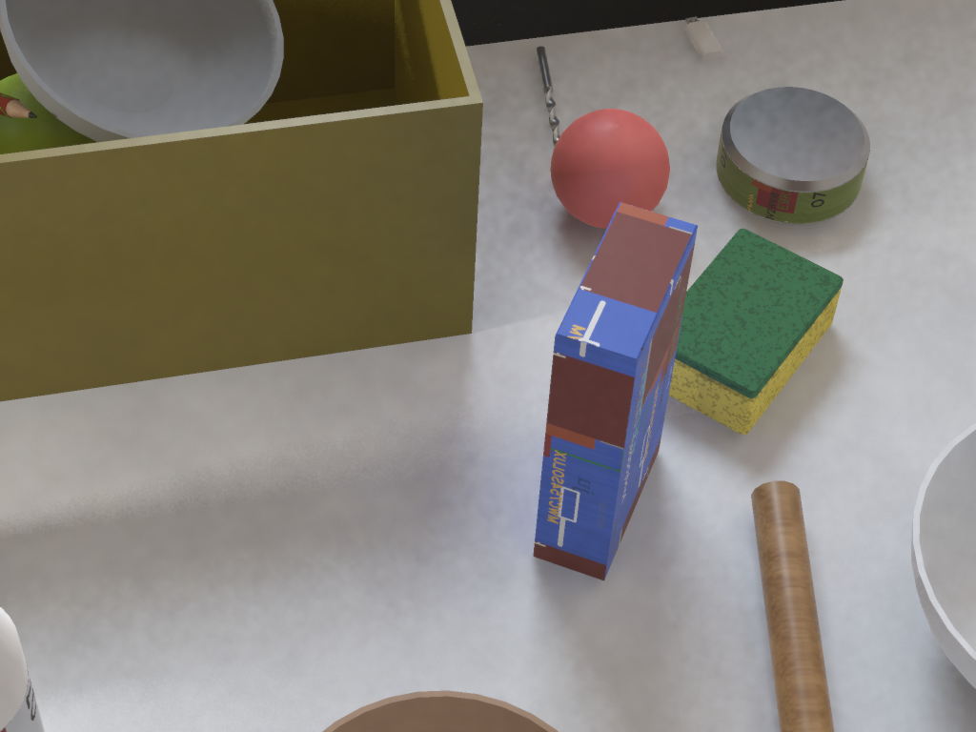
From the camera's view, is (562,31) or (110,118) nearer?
(110,118)

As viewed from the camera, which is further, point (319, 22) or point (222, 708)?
point (319, 22)

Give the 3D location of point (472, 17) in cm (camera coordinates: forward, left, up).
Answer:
(149.1, 1.2, 26.0)

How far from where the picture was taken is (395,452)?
1029 mm

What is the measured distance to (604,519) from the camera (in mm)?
945

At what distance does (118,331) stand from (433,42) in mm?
220

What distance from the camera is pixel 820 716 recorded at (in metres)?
0.912

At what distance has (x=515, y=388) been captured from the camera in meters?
1.059

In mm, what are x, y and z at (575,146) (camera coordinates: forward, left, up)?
(1094, -48, 120)

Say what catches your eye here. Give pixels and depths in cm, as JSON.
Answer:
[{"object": "box", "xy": [611, 388], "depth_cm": 87.1}]

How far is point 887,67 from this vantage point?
123.1 cm

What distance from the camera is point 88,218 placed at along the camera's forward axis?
952 millimetres

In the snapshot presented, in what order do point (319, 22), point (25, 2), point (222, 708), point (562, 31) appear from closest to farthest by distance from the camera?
1. point (222, 708)
2. point (25, 2)
3. point (319, 22)
4. point (562, 31)

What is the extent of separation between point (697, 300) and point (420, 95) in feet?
0.632

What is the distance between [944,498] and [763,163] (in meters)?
0.245

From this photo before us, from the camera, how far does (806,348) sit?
3.503 feet

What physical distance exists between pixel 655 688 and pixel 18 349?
14.24 inches

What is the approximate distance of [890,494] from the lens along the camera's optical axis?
102.4 cm
